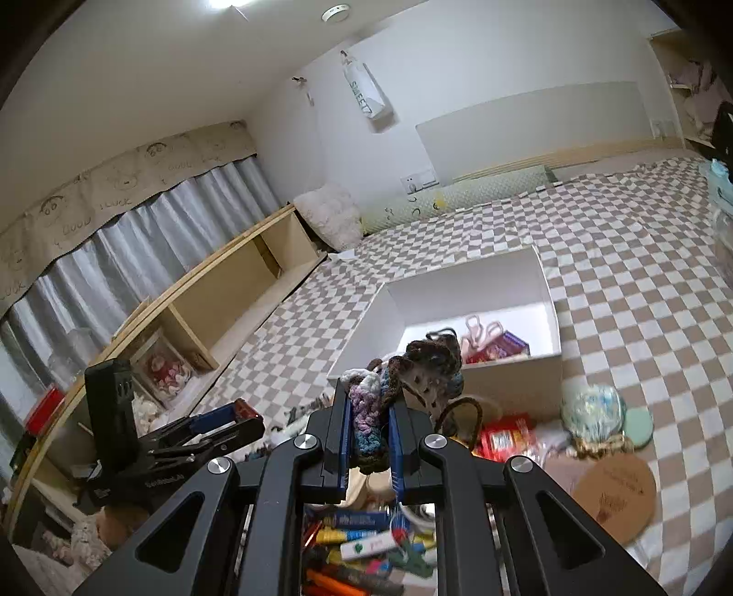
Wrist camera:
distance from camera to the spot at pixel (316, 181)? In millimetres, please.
Looks like 1379 millimetres.
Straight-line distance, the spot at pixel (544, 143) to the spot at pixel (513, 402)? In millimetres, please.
Just about 1185 millimetres.
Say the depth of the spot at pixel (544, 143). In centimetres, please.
Close to 88.0 centimetres.
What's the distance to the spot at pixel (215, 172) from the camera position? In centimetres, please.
It's 111.6 centimetres away.
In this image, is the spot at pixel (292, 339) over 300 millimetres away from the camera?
yep
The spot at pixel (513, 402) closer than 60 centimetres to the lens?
yep
